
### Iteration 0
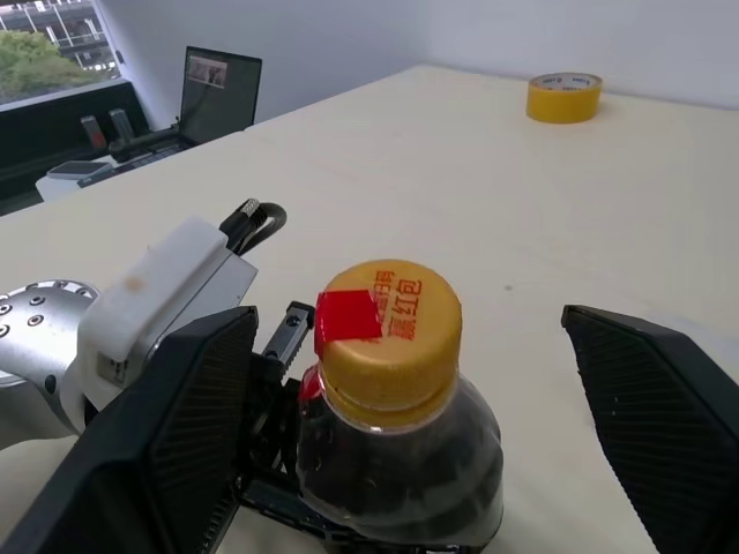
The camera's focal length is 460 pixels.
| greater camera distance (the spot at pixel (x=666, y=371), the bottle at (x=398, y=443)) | the bottle at (x=398, y=443) |

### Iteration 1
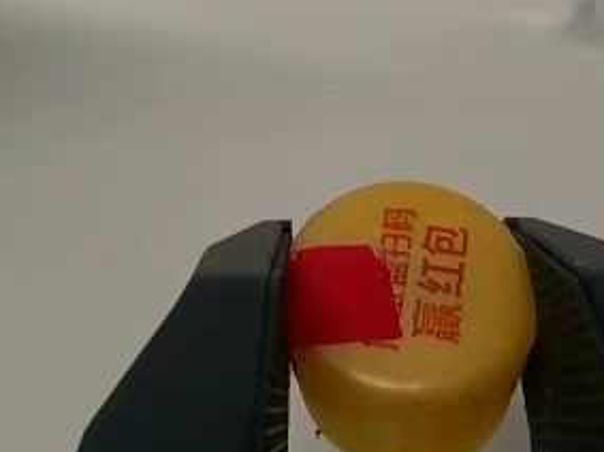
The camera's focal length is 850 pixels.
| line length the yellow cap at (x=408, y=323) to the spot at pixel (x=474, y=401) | 1.0 cm |

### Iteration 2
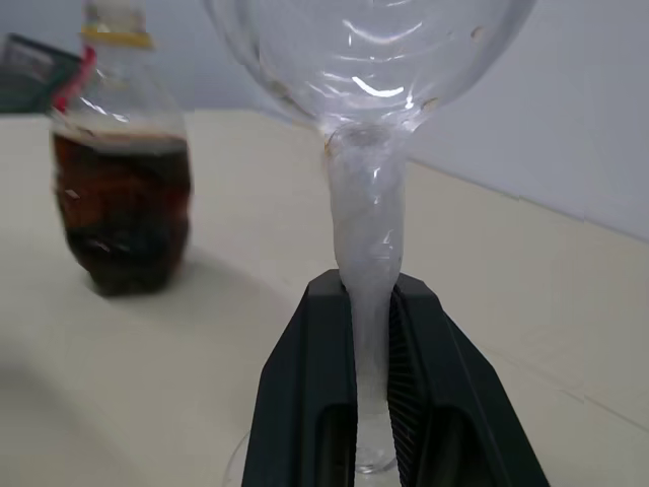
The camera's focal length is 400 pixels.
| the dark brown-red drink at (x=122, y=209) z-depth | 22.9 cm |
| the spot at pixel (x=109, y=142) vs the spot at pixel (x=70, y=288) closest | the spot at pixel (x=109, y=142) |
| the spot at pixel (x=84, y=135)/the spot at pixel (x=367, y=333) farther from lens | the spot at pixel (x=84, y=135) |
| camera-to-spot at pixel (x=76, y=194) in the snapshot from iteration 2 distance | 22.3 cm |

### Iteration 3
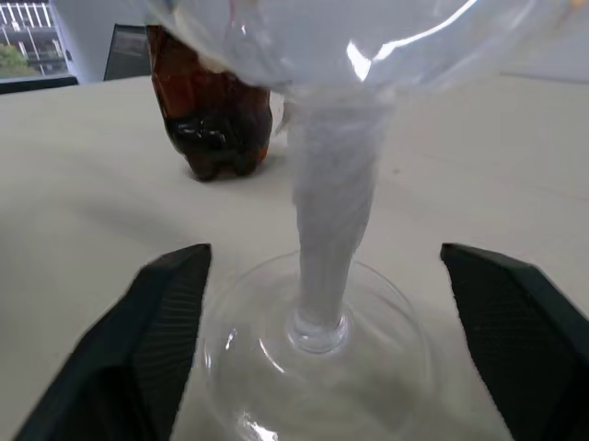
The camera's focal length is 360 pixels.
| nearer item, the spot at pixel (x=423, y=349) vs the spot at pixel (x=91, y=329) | the spot at pixel (x=91, y=329) |
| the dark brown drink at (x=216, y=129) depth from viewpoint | 23.2 cm |

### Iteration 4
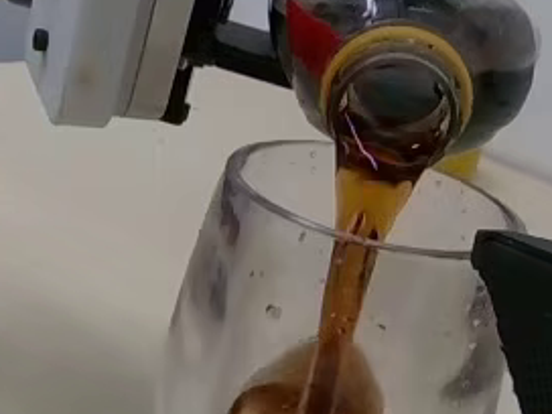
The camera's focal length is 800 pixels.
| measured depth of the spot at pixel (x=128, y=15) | 19.1 cm |
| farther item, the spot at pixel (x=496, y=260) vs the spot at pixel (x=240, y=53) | the spot at pixel (x=240, y=53) |
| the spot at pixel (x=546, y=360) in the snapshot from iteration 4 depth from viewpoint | 9.5 cm |
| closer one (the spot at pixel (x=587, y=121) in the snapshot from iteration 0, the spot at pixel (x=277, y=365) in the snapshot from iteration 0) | the spot at pixel (x=277, y=365) in the snapshot from iteration 0 |
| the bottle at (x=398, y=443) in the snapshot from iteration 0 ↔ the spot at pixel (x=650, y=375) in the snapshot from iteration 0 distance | 4.9 cm |
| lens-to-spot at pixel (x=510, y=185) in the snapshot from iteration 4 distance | 71.9 cm |
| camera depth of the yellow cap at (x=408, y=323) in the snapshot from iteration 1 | 8.4 cm |
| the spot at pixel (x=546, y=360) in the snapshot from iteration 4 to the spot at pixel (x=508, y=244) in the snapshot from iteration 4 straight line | 1.6 cm |
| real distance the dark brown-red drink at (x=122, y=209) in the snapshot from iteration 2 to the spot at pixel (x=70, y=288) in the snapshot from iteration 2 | 6.7 cm |
